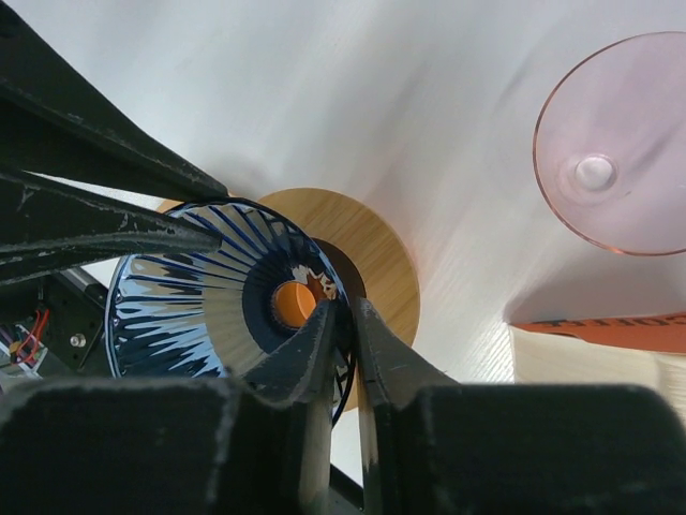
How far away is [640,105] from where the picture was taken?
11.76 inches

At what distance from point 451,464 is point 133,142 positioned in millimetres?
113

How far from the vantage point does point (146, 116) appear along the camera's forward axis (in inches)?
15.85

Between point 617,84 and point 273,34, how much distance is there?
0.916 ft

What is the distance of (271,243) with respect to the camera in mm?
161

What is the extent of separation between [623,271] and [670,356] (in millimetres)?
114

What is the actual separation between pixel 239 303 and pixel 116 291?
51mm

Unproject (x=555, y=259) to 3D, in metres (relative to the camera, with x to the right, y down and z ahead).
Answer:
(0.158, -0.001, 0.316)

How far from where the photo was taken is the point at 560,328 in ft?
0.915

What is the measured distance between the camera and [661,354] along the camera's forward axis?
208mm

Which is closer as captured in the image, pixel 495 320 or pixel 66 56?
pixel 495 320

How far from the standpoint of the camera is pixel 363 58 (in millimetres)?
348

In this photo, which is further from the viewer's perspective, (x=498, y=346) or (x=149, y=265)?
(x=498, y=346)

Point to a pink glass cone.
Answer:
[632,160]

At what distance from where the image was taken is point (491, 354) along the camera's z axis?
1.084 ft

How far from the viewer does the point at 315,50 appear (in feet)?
1.174

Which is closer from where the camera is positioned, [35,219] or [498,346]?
[35,219]

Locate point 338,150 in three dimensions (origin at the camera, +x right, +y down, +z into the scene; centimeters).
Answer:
(-0.8, -9.3, 35.6)
